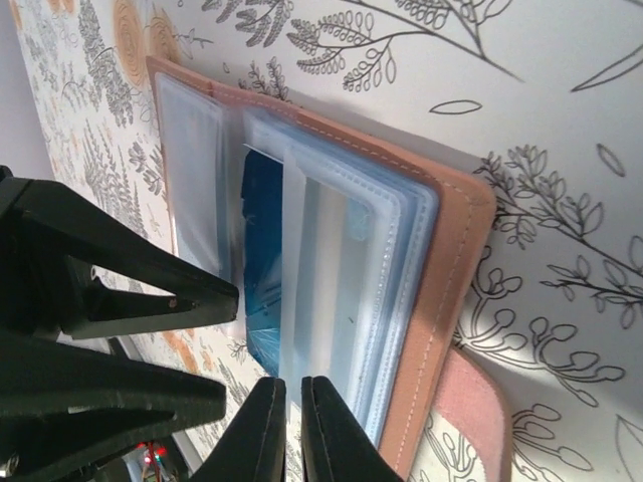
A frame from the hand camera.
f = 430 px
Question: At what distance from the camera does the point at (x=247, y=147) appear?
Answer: 129 millimeters

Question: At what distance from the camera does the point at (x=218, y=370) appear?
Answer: 247 millimeters

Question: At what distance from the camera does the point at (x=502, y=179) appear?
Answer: 82 millimeters

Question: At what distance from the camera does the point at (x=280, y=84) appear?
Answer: 123 millimeters

